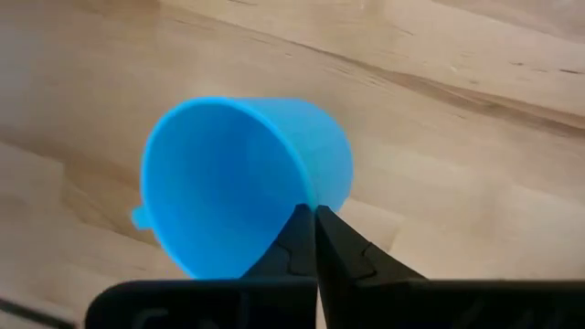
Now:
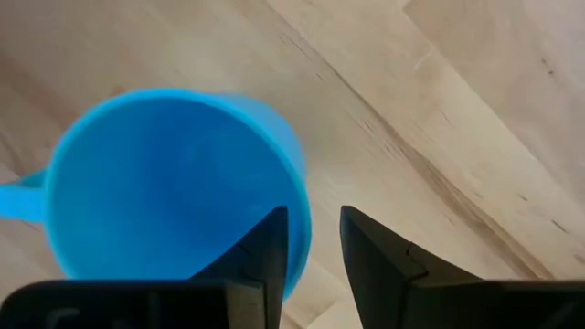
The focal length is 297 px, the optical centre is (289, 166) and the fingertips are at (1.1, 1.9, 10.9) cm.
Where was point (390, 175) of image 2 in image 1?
[386, 102]
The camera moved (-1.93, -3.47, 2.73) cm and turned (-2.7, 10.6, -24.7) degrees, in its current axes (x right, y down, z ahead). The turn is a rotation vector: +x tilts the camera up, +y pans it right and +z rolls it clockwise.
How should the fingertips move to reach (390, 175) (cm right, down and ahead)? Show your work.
Same point in image 1: (386, 102)
Lens distortion: small
Corrected for the turn = (386, 102) rotated by (2.7, -10.6, 24.7) degrees = (350, 124)
Disparity in y = 124 − 175 = -51 px
Pixels from centre = 124 − 166 = -42 px
Depth = (focal length × move down − pixels from centre × move ahead) ÷ disparity = (297 × (-3.47) − (-42) × 2.73) ÷ (-51) = (-1030.59 − (-114.66)) ÷ (-51) = -915.93 ÷ (-51) = 18.0 cm
Right of the camera = (x − centre x) × depth ÷ focal length = (390 − 289) × 18.0 ÷ 297 = 6.1 cm
Down from the camera = (y − centre y) × depth ÷ focal length = (175 − 166) × 18.0 ÷ 297 = 0.5 cm
From the fingertips = (right, down, depth) − fingertips = (6.1, 0.5, 18.0) − (1.1, 1.9, 10.9) = (5.0, -1.4, 7.1) cm
Would closing now pinch that exact spot? no
